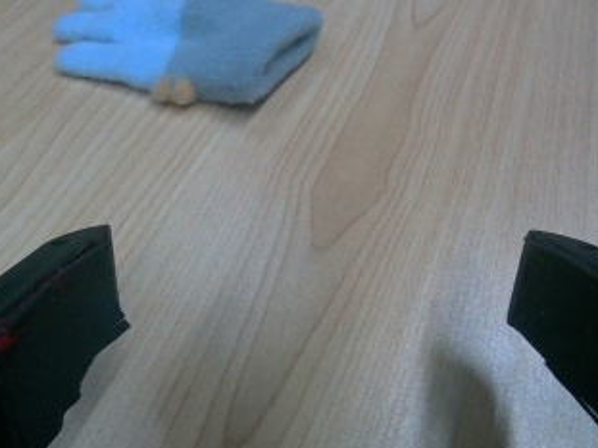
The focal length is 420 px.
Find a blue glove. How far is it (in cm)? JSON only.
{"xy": [208, 50], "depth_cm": 16.3}
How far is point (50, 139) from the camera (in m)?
0.164
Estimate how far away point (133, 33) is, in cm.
18.6
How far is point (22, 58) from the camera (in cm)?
19.8
